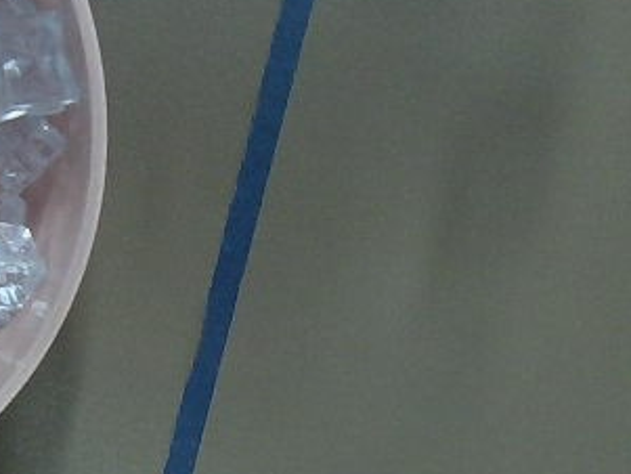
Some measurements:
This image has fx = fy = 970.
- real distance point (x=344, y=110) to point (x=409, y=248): 5 cm
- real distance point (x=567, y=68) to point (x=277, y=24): 10 cm
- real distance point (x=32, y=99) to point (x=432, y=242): 15 cm
